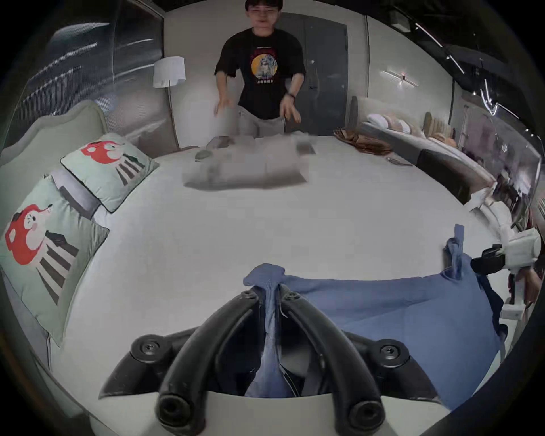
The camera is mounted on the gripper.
**So how far away from us is the point at 357,228 in this picture? Give it in centimeters. Digits only.**
32.6

**how much behind the point at 193,255 is the point at 367,176
Give it in centimeters. Digits only.**
22.8

**distance camera the point at 314,224
Give it in centimeters. Digits only.**
33.9

**What's the as-the-crow-flies distance from the point at 193,255 to the point at 367,176? Give it in centimeters. Digits only.**
59.6

**If I'm looking through this camera, how far away is the point at 167,178? Give it in centimeters. Digits only.**
57.2

